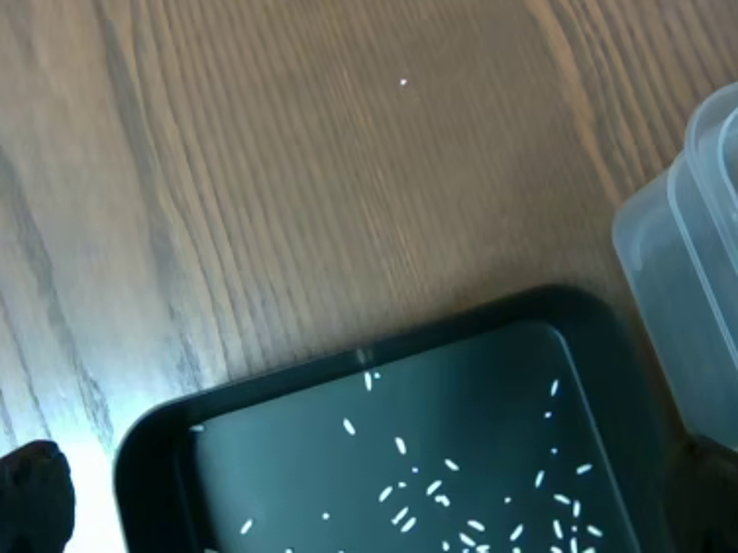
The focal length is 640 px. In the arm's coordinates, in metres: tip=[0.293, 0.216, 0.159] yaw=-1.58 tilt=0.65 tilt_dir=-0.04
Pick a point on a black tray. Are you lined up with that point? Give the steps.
Black tray: pixel (246, 453)
Going straight down, the gripper lands at: (348, 412)
Error right in the image ≈ -0.042 m
Error up in the image ≈ -0.017 m
Image right, in the arm's axes = (cos(yaw), sin(yaw)) = (cos(-1.58), sin(-1.58)) = (-0.009, -1.000)
Image up, in the arm's axes = (-sin(yaw), cos(yaw)) = (1.000, -0.009)
Move = error right × image right + error up × image up = -0.042 × (-0.009, -1.000) + (-0.017) × (1.000, -0.009) = (-0.017, 0.042) m
Target = tip + move = (0.293, 0.216) + (-0.017, 0.042) = (0.276, 0.258) m
Distance to move = √((-0.017)² + 0.042²) = 0.045 m
Lined up (within 0.02 m)? 0.045 ≥ 0.02, so no
